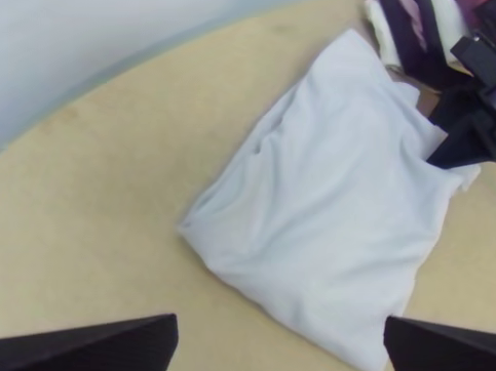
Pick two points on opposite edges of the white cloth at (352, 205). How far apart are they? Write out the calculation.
Physical span ≈ 20.4 cm
Edge pixels: (254, 128), (422, 261)
Span in pixels = sqrt((422 - 254)^2 + (261 - 128)^2) = 214 px
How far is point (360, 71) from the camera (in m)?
0.37
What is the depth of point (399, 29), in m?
0.44
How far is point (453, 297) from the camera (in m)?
0.34
